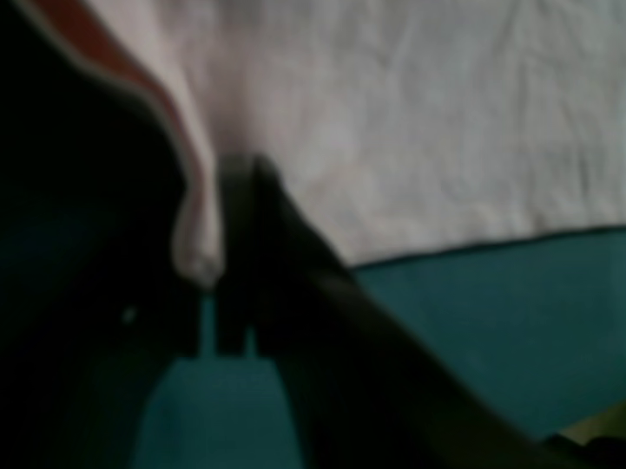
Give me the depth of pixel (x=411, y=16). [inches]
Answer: Somewhere near 6.3 inches.
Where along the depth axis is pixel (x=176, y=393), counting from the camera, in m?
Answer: 0.115 metres from the camera.
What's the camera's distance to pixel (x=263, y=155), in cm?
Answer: Roughly 12.6 centimetres.
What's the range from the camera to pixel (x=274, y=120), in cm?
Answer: That's 12.7 centimetres.
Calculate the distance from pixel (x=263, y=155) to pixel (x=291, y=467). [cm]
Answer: I get 9.0 centimetres.
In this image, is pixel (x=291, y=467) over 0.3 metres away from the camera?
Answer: no
